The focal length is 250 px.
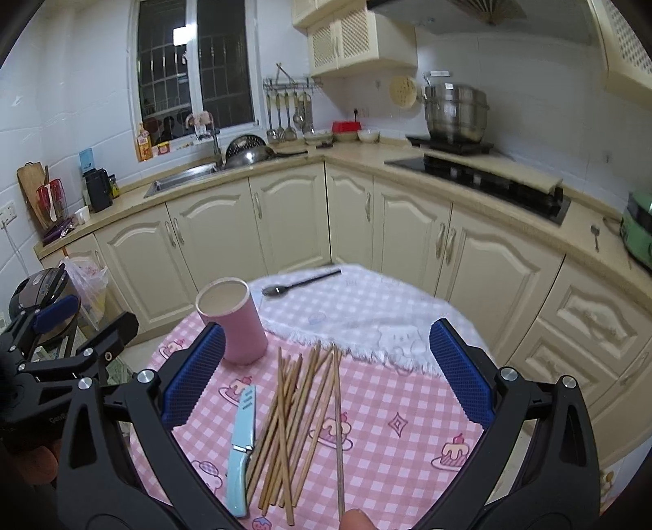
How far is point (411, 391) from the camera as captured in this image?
0.290m

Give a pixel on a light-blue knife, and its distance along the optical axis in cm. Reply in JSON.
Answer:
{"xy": [241, 444], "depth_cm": 22.4}

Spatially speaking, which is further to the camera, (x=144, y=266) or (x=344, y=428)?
(x=144, y=266)

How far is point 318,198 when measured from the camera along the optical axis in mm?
1430

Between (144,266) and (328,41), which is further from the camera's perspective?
(328,41)

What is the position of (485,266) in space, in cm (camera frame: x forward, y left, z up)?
(69.4, -50.3, -5.0)

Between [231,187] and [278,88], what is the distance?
0.940 metres

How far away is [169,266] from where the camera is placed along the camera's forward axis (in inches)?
43.91

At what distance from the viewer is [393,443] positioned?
22.8 centimetres

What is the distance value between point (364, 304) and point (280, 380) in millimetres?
205

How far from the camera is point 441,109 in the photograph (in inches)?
32.13

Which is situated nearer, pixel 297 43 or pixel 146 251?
pixel 146 251

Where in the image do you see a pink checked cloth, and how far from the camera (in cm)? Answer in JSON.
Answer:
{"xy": [391, 408], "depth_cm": 27.2}

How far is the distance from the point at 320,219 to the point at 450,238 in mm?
861

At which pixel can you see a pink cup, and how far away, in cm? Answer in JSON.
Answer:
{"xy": [233, 322], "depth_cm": 30.4}

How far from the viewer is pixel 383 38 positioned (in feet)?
3.125

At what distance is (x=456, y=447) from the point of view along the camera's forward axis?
205 mm

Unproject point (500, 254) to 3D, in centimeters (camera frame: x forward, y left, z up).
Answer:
(63.1, -51.9, -1.0)

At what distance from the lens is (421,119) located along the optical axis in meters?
1.305

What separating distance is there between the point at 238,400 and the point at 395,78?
172.4 cm

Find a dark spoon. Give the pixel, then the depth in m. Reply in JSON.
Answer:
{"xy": [300, 283], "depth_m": 0.503}

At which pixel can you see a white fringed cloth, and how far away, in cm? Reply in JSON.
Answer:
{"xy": [367, 322], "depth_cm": 40.7}
